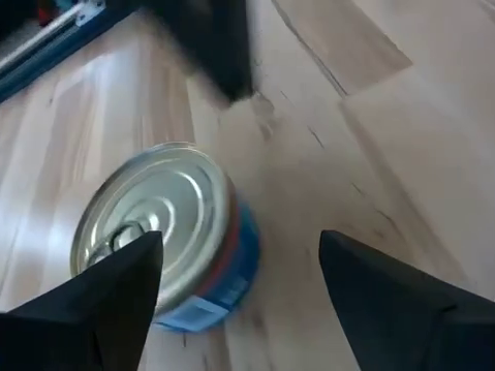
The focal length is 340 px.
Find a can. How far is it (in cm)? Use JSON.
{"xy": [169, 194], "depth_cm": 14.7}
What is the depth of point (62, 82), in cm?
41.0
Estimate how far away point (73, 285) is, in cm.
6.8
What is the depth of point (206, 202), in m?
0.137
